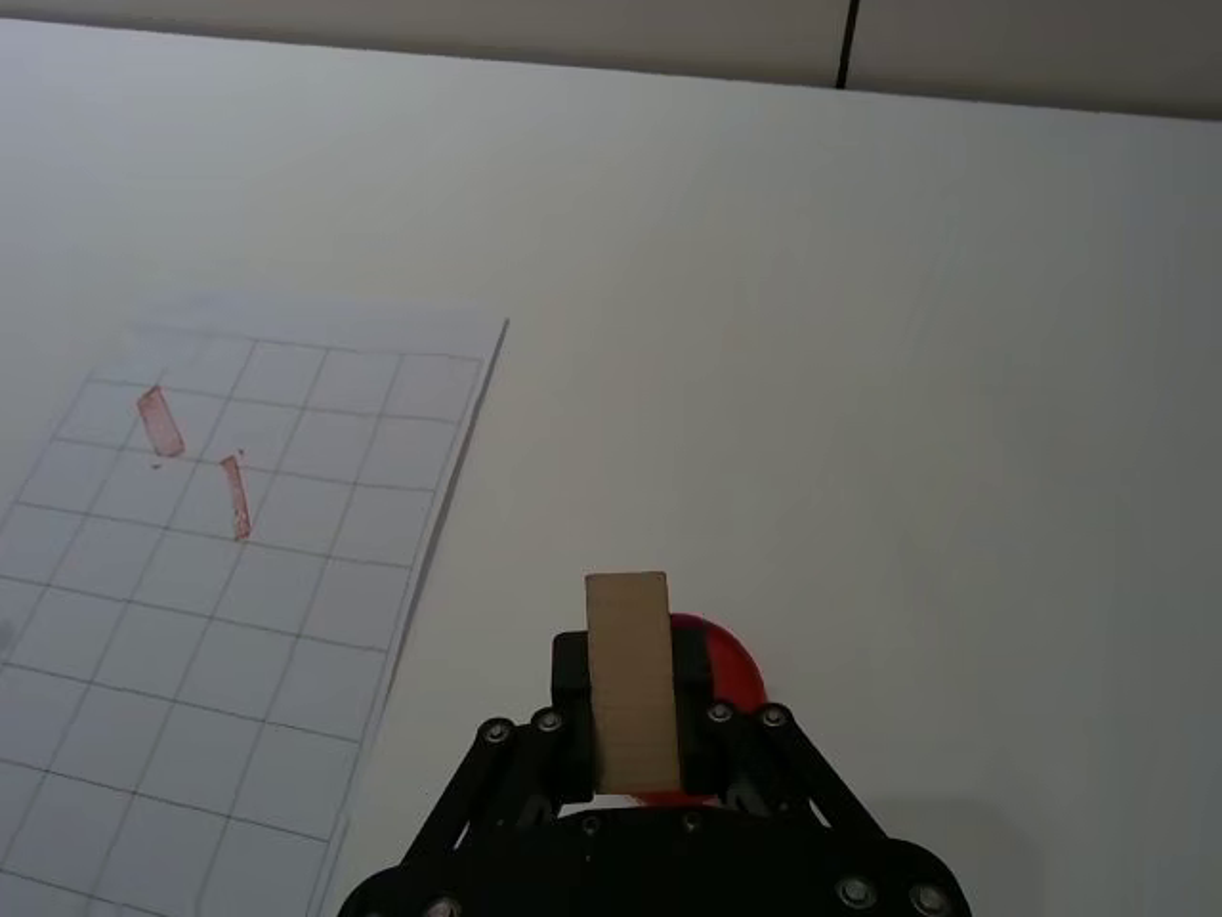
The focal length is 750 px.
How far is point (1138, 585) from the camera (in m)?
0.271
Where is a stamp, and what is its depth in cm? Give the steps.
Location: (629, 681)
Endpoints: (625, 573), (639, 793)
Size in the image = √((639 − 625)² + (793 − 573)²) = 220 px
Real size ≈ 4.6 cm
Distance = focal length × real size / size in the image = 750 × 4.6 / 220 = 15.7 cm
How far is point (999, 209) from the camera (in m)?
0.345
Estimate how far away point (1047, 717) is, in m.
0.256
